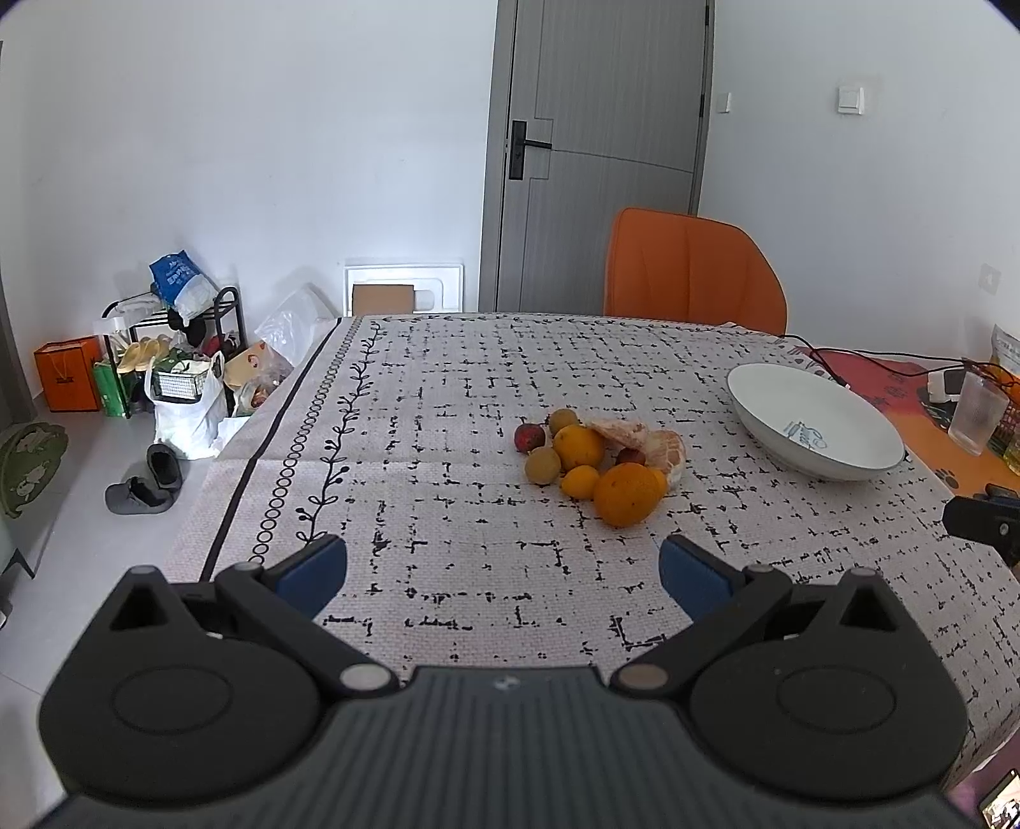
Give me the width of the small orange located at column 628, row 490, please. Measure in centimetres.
4.4 cm.

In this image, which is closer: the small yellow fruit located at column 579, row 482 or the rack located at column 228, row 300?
The small yellow fruit.

